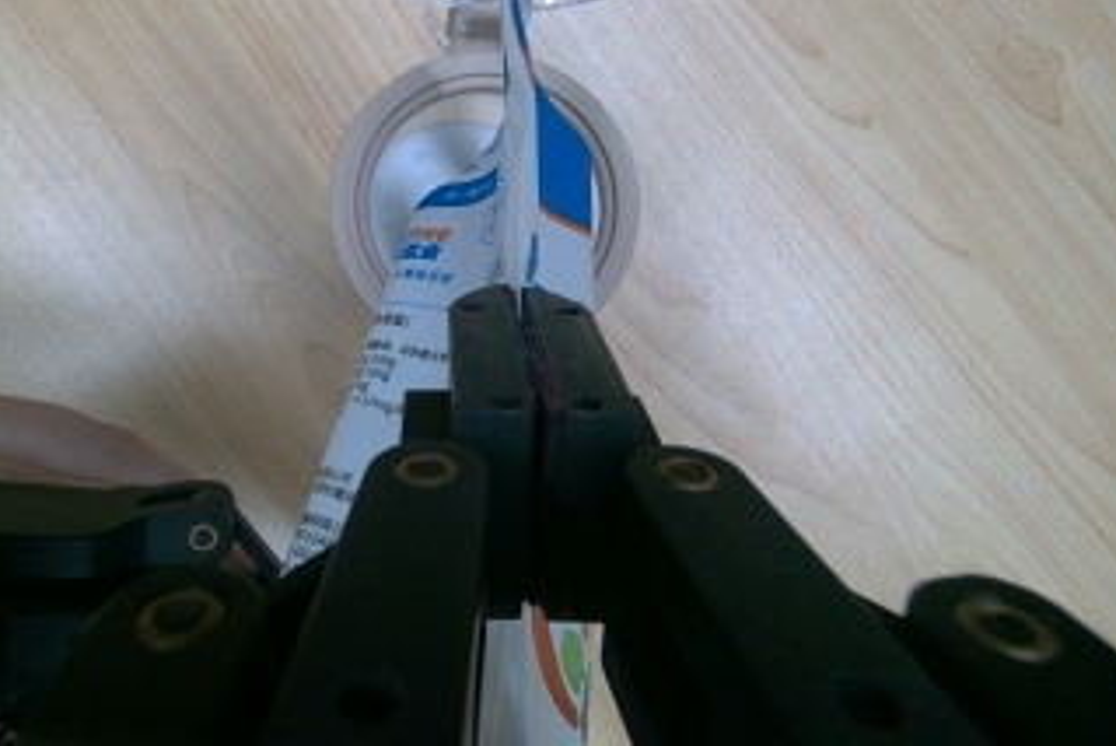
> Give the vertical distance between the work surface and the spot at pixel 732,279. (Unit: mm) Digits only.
0
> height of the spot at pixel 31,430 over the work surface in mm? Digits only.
111
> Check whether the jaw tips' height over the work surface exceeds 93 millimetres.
Yes
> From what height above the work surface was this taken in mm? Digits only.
286
